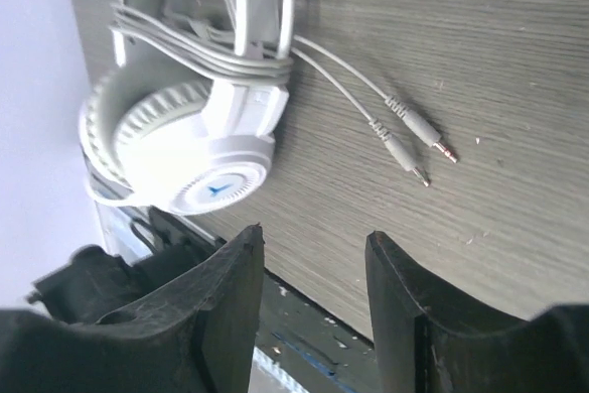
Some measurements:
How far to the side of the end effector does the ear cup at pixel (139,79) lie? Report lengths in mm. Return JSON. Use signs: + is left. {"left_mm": 127}
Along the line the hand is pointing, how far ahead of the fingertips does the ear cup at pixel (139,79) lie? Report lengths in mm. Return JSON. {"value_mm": 177}
